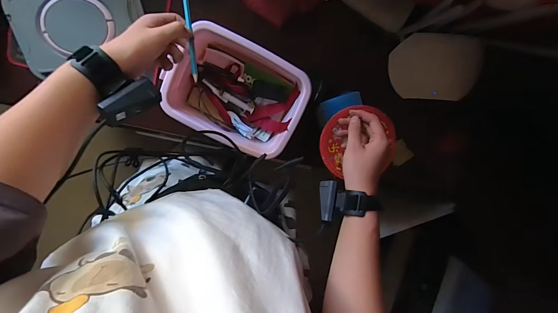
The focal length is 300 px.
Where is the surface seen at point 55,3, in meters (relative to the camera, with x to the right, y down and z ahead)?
(-0.422, -0.289, 0.564)

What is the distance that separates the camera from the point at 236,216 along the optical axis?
0.381 m

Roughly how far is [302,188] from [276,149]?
0.249 m

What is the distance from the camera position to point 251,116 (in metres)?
0.639

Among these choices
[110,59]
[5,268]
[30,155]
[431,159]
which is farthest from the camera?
[431,159]

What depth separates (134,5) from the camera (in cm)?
59.1

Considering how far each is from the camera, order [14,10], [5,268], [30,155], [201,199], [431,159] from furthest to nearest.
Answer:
[431,159] > [14,10] > [201,199] > [30,155] > [5,268]

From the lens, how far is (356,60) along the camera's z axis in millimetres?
698

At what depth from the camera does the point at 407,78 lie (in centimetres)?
66.6

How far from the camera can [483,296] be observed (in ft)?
3.402

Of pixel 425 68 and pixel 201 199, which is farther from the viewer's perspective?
pixel 425 68

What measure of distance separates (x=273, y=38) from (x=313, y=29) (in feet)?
0.361

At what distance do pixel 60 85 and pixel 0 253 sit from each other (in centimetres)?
17.7

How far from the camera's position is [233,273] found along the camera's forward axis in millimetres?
273

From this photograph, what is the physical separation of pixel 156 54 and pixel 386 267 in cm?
135.0

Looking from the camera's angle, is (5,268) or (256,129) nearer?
(5,268)

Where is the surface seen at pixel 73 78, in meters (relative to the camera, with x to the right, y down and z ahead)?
(-0.225, -0.085, 0.326)

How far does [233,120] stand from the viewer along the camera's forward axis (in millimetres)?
625

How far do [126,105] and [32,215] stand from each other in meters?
0.150

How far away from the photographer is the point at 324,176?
759 mm

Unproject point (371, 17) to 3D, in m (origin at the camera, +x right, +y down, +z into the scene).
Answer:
(0.202, -0.305, 0.655)

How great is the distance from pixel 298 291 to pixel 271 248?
6.8 cm

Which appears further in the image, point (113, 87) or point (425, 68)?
point (425, 68)
